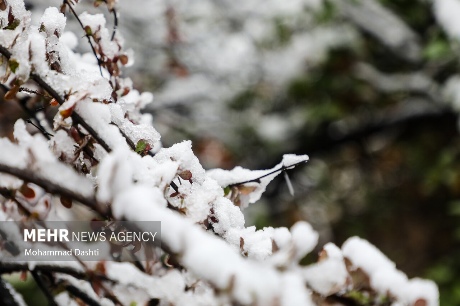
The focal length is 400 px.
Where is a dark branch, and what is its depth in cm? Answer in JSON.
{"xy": [270, 173], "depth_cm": 32.4}
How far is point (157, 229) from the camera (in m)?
0.218
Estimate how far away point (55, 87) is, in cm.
28.4
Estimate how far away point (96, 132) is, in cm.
27.9
